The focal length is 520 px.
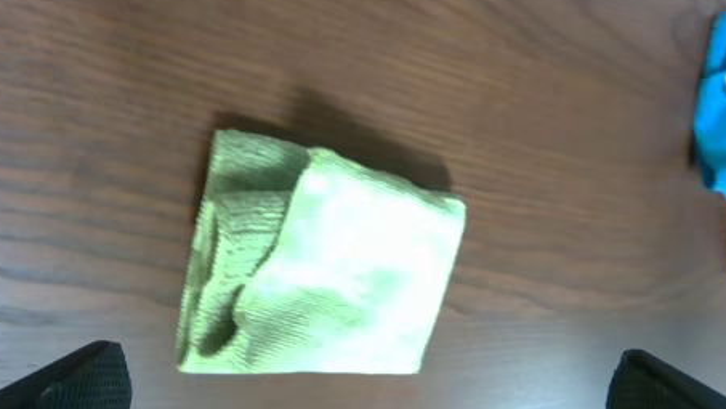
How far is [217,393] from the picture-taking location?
0.28m

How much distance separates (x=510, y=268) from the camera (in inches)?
15.37

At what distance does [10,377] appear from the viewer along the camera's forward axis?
0.23 metres

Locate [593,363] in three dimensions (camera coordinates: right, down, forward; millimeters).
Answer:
(208, 143, 472)

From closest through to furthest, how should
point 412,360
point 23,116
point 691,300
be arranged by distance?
point 23,116, point 412,360, point 691,300

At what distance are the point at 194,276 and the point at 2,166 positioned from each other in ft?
0.31

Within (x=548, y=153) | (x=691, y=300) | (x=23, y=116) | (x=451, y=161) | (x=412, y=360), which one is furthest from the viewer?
(x=691, y=300)

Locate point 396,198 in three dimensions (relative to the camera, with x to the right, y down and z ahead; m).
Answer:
(0.017, -0.003, 0.268)

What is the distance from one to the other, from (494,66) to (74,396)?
12.69 inches

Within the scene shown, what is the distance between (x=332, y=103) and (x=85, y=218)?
0.14 metres

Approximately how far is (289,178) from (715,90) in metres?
0.44

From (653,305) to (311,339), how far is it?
1.321 feet

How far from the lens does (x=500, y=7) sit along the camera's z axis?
1.122 feet

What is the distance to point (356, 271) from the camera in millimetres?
270

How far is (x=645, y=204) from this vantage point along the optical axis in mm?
473

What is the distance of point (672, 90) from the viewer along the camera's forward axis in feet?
1.53

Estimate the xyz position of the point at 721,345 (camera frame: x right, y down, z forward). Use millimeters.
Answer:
(425, 167, 614)

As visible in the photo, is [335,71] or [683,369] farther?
[683,369]

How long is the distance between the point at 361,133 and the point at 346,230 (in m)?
0.07

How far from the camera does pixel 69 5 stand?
215mm

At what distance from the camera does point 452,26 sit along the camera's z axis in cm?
32.3

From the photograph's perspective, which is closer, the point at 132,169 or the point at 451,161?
the point at 132,169

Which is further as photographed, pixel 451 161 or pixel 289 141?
pixel 451 161
